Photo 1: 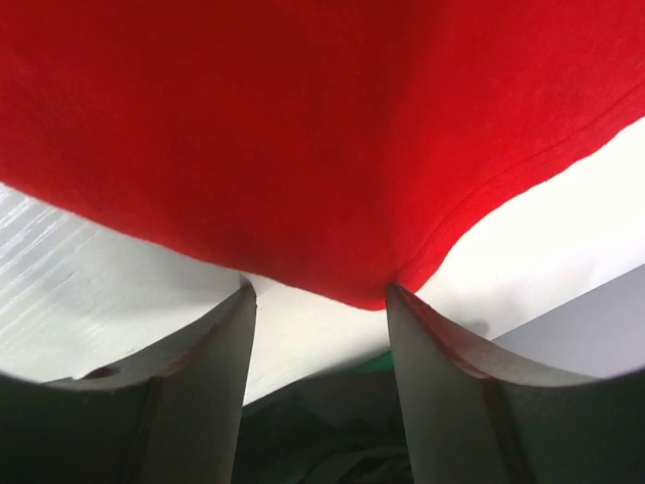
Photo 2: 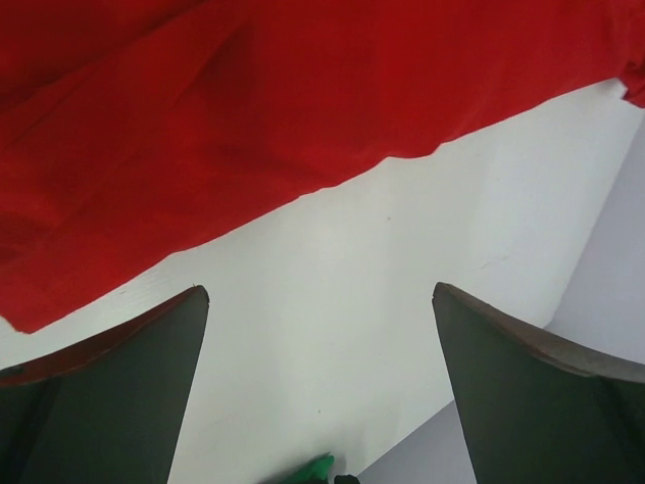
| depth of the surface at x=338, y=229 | 0.277 m. |
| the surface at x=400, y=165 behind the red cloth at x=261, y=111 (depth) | 0.094 m. |
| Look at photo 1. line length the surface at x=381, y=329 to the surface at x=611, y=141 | 0.148 m. |
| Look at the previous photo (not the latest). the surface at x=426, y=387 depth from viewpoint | 0.094 m. |
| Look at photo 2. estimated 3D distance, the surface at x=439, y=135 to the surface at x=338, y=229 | 0.090 m. |
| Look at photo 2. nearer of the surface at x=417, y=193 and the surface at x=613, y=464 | The surface at x=613, y=464. |
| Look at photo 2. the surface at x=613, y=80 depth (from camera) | 0.400 m. |
